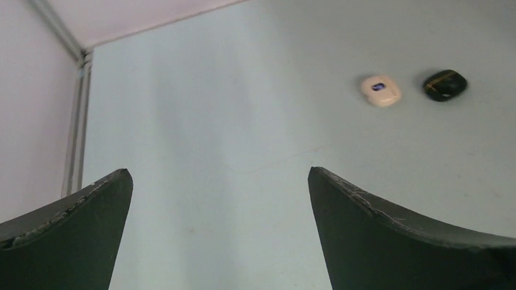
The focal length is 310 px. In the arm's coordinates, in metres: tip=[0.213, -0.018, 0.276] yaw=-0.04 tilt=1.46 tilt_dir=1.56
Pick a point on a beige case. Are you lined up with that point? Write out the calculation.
Beige case: at (382, 92)
Where the gripper would land if it went straight down: (272, 272)
Gap right in the image ≈ 0.185 m
Gap up in the image ≈ 0.236 m
Image right, in the arm's axes = (cos(yaw), sin(yaw)) = (cos(-0.04), sin(-0.04)) = (0.999, -0.040)
Image up, in the arm's axes = (-sin(yaw), cos(yaw)) = (0.040, 0.999)
Move = gap right · image right + gap up · image up = 0.185 · (0.999, -0.040) + 0.236 · (0.040, 0.999) = (0.194, 0.228) m
Target = tip + move = (0.213, -0.018) + (0.194, 0.228) = (0.407, 0.210) m
Length of the move = √(0.194² + 0.228²) = 0.299 m
Lined up (within 0.02 m)? 0.299 ≥ 0.02, so no
